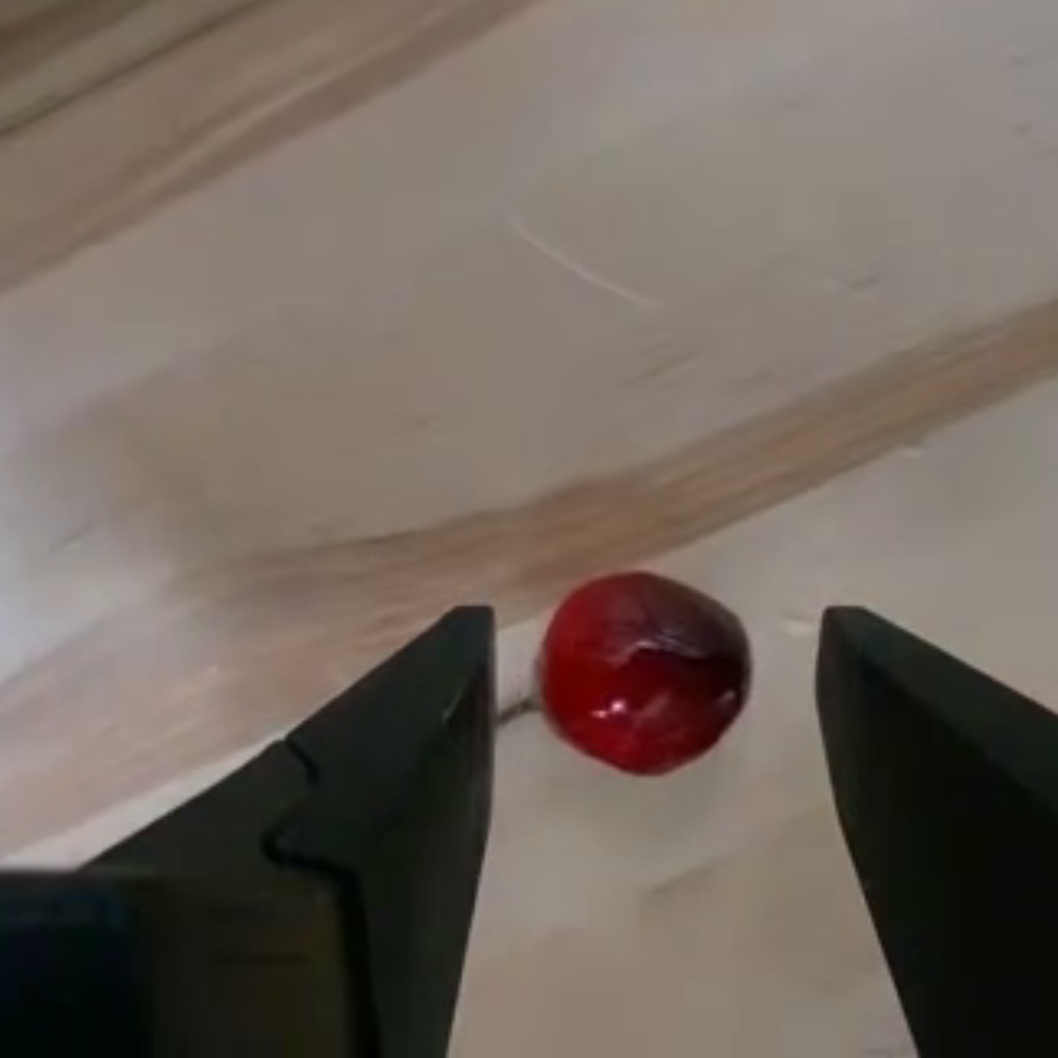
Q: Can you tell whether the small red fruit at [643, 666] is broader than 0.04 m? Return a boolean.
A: False
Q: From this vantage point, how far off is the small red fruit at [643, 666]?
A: 0.110 m.
